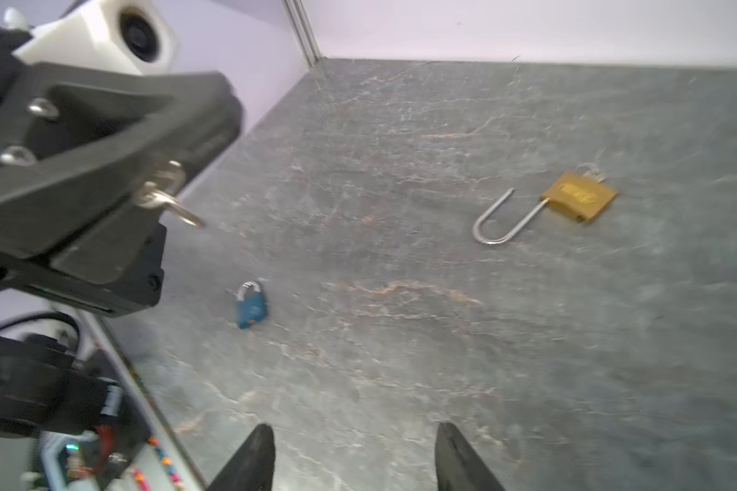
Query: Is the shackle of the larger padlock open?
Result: Yes, its shackle is open.
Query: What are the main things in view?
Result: A gold-coloured padlock, a small blue padlock, a grey tabletop, black gripper fingers and part of a black robot arm are in view.
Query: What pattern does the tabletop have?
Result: It has a marble-like pattern with pale and brownish veins.
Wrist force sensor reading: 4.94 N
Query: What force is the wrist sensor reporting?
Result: The wrist sensor is reporting 4.94 N.
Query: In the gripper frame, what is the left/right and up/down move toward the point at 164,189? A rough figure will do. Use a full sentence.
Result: Lining up the fingers on the point at 164,189 means moving them 6 centimetres to the left and 6 centimetres up.
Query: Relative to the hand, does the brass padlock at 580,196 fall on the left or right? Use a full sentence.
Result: Relative to the gripper, the brass padlock at 580,196 is on the right.
